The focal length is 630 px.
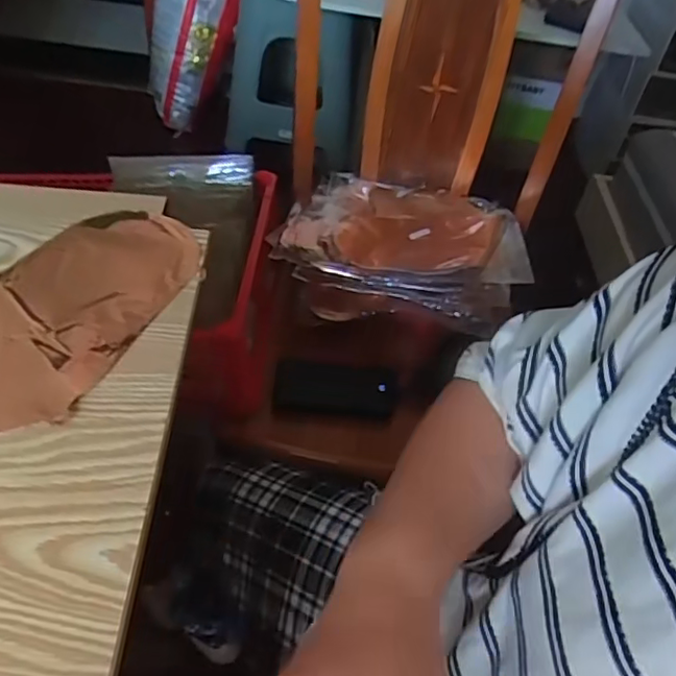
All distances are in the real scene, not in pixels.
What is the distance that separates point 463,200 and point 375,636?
2.844ft

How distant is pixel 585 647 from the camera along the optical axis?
0.259 metres

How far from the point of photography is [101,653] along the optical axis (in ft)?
1.028

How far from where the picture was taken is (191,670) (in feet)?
3.298

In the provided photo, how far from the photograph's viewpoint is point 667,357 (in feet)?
0.837

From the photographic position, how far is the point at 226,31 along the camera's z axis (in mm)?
2057

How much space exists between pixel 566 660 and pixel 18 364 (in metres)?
0.367

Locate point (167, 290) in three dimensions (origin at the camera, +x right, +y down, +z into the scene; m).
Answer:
(-0.128, -0.036, 0.480)

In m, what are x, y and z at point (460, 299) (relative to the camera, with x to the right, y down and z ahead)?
(0.168, -0.052, 0.853)

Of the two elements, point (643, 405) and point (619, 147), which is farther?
point (619, 147)

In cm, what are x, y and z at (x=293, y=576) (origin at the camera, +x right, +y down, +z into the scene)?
(-3.8, 20.8, 55.6)

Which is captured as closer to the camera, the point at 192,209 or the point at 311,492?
the point at 311,492

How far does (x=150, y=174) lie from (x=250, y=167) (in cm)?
15.3

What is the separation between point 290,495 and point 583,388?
38.9cm

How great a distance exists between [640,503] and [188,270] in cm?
36.2

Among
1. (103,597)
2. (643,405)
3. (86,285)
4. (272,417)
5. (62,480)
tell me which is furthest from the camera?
(272,417)

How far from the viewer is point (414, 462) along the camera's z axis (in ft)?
1.229

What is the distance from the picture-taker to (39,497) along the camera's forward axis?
0.364 metres

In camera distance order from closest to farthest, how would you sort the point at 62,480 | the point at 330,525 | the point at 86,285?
the point at 62,480
the point at 86,285
the point at 330,525

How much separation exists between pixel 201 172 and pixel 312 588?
66.0 cm

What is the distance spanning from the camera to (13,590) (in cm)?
33.1

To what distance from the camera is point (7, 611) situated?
0.324m

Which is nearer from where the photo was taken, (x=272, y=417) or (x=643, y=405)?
(x=643, y=405)
